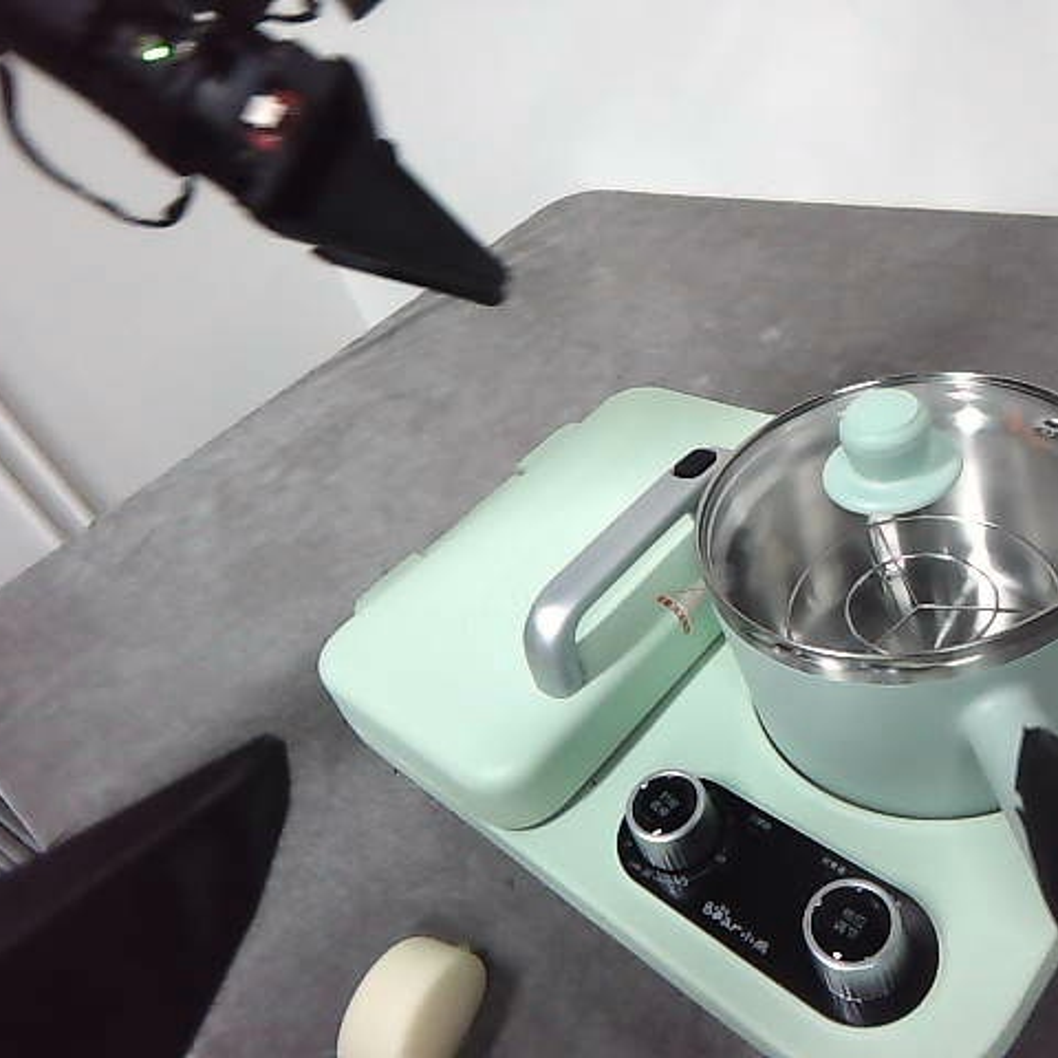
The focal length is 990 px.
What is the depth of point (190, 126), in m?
0.344
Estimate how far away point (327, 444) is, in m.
0.849
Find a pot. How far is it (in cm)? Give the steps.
Position in the image: (915, 541)
Edge pixels: (789, 763), (928, 375)
Size in pixels = sqrt((928 - 789)^2 + (763 - 375)^2) = 412 px
Real size: about 16.5 cm
Distance = focal length * real size / size in pixels = 990 * 16.5 / 412 = 39.6 cm
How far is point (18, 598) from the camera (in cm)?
80.6
